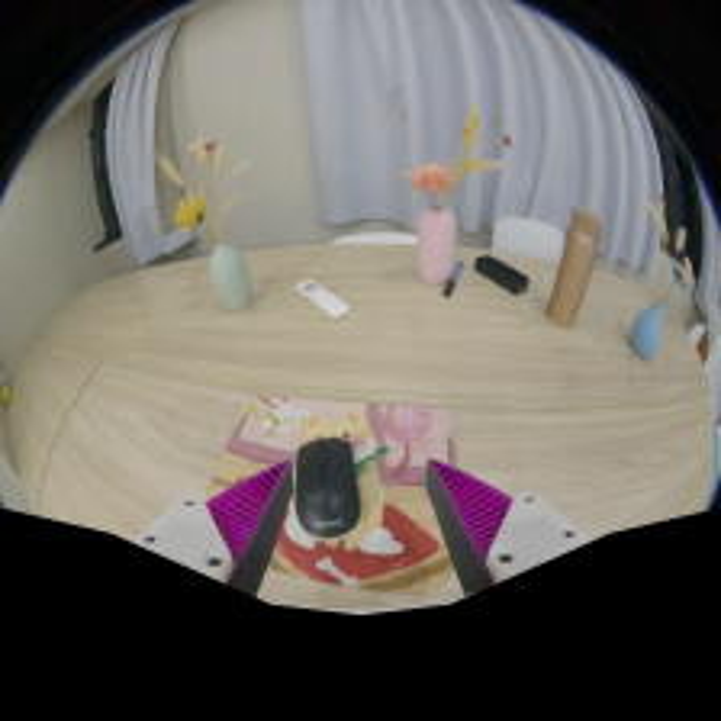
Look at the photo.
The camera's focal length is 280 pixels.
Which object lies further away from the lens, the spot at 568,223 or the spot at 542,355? the spot at 568,223
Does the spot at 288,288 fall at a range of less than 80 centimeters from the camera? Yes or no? yes
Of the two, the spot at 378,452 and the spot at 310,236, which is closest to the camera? the spot at 378,452
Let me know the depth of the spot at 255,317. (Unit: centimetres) 48.5 centimeters
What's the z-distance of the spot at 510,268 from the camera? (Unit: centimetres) 50.7 centimeters
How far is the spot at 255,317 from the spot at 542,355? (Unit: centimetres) 49.0 centimeters
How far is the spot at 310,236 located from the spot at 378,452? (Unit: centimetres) 105.4 centimeters
